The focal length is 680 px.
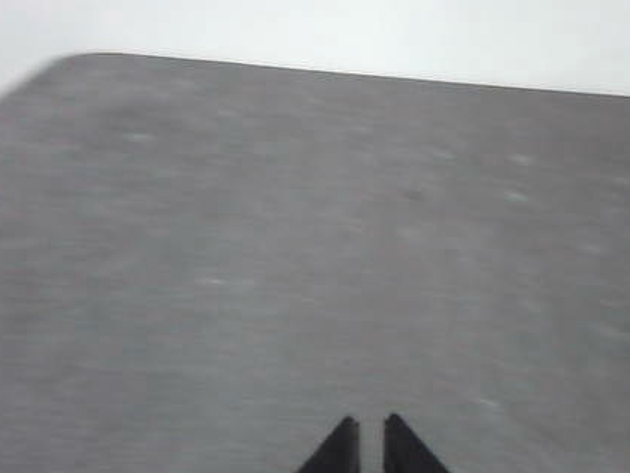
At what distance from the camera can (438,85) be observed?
0.706m

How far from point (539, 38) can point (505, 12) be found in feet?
0.149

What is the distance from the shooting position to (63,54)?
73.3cm

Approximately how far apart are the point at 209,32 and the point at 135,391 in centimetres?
49.5

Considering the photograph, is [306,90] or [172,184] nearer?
[172,184]

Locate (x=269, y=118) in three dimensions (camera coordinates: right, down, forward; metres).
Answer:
(-0.038, -0.101, 0.595)

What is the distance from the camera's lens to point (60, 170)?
48.6 centimetres

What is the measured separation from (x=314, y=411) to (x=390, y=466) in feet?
0.643

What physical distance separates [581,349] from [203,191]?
26.5 cm

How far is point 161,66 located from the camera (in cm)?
70.4

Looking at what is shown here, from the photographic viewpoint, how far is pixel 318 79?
0.697m

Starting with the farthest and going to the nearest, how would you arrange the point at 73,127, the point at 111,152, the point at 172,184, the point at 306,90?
the point at 306,90 → the point at 73,127 → the point at 111,152 → the point at 172,184

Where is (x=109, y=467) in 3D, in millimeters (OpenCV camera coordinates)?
(-78, 89, 263)

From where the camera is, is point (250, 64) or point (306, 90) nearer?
point (306, 90)

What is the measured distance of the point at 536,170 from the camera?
1.735 feet

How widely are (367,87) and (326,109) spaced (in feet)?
0.278

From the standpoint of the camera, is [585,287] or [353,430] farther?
[585,287]

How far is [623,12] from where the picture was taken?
2.201ft

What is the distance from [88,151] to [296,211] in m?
0.170

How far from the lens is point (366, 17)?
2.272ft

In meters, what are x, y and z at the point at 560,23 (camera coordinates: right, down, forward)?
(0.248, -0.215, 0.681)

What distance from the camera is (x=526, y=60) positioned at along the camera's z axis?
70.2 centimetres

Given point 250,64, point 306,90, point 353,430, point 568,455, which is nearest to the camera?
point 353,430
